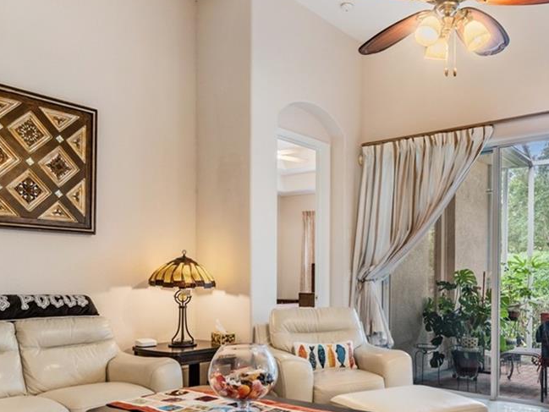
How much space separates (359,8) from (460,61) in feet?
3.29

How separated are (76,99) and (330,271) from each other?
2.65 m

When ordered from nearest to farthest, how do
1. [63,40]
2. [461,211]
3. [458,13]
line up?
[458,13]
[63,40]
[461,211]

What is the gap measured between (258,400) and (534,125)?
3.28 m

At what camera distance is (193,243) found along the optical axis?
4778 millimetres

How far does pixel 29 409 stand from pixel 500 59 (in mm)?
4304

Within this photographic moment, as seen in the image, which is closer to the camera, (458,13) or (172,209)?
(458,13)

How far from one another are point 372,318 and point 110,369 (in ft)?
8.12

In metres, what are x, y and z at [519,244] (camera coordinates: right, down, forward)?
(2.17, 0.34, 4.52)

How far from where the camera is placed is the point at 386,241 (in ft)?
16.6

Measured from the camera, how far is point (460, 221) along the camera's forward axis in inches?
195

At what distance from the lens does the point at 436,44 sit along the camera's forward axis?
8.96 feet

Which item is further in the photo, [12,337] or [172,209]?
[172,209]

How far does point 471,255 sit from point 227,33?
287 cm

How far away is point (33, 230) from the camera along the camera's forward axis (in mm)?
3867

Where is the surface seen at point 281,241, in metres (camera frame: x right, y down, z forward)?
(0.18, 0.67, 9.48)

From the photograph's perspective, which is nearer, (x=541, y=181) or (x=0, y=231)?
(x=0, y=231)

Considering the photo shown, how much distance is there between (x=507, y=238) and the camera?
461cm

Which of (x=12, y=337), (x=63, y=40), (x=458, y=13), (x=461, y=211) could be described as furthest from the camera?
(x=461, y=211)

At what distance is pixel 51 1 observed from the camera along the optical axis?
163 inches

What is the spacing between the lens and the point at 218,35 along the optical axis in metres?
4.81

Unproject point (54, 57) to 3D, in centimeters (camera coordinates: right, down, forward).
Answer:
(-148, -99, 412)

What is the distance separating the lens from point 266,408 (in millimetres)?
2440
